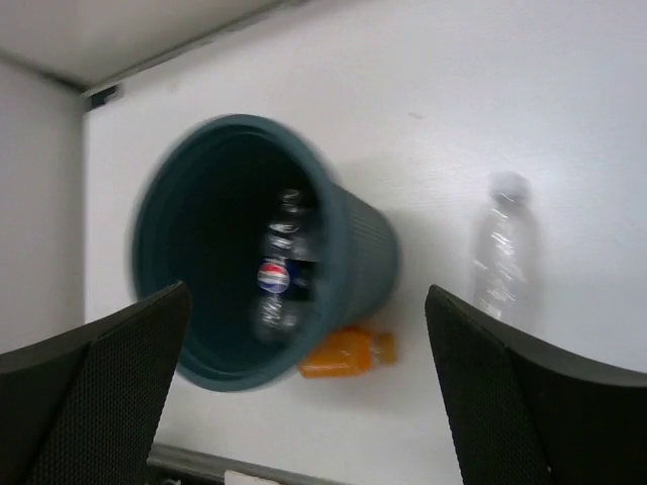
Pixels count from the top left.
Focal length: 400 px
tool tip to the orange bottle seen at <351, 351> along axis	121 millimeters
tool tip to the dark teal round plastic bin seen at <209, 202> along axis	234 millimeters
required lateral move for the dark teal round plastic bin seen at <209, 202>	Left
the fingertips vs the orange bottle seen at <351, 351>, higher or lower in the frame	Higher
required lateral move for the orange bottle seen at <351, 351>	Right
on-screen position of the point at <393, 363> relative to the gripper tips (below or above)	Below
